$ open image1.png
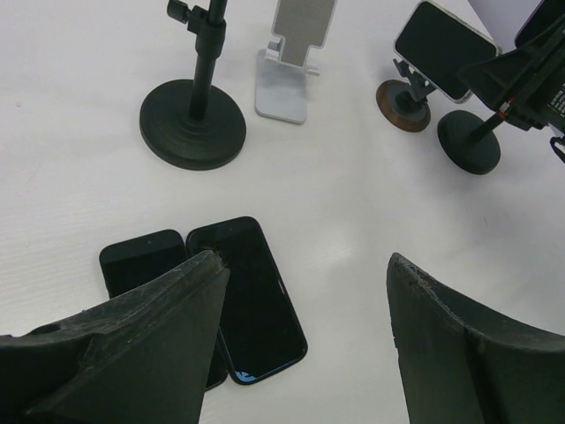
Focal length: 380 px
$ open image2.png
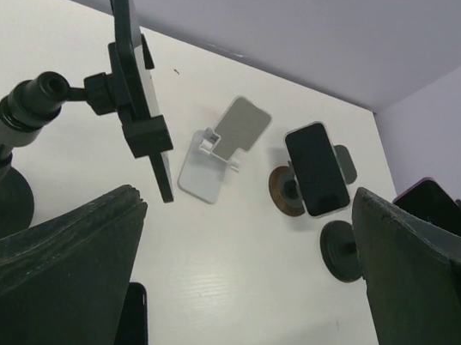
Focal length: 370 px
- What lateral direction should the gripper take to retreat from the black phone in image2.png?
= left
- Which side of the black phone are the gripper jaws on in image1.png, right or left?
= right
